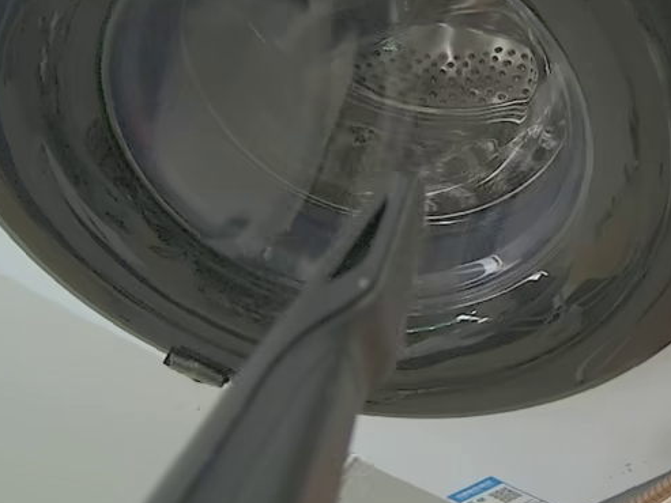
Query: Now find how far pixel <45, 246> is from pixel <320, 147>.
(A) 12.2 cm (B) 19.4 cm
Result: (B)
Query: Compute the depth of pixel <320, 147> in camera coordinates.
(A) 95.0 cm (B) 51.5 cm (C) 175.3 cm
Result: (B)
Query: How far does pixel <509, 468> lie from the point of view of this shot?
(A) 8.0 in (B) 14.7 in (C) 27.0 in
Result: (C)
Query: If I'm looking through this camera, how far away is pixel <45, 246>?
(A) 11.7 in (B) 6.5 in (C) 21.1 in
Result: (C)
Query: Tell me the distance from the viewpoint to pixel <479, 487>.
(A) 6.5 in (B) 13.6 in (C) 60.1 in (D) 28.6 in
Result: (D)
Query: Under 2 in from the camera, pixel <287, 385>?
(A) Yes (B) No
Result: (B)
